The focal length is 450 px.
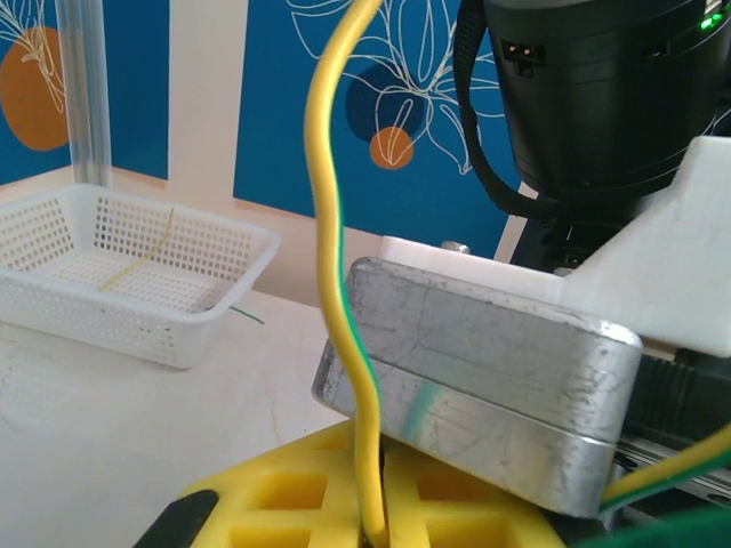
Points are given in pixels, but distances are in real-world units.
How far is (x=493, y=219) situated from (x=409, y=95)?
0.697ft

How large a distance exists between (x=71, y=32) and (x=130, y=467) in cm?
57.9

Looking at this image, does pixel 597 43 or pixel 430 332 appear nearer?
pixel 430 332

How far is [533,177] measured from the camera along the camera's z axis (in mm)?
137

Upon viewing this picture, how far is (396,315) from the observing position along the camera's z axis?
6.2 centimetres

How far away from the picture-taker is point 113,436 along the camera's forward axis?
0.433 metres

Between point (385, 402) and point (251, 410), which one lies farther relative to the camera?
point (251, 410)

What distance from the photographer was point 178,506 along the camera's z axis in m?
0.061

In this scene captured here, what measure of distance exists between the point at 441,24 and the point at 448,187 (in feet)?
0.686

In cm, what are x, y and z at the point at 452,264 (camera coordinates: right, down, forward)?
(1.2, -0.1, 6.3)

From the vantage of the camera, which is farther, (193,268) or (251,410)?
(193,268)

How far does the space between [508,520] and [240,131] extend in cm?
68.0

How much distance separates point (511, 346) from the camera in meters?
0.055

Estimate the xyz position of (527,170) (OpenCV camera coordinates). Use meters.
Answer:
(0.049, -0.032, 0.138)

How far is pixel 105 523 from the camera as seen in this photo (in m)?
0.362

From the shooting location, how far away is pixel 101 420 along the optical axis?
17.56 inches

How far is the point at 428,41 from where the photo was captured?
1.871 feet

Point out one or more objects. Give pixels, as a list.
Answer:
- yellow-green cable (343, 228)
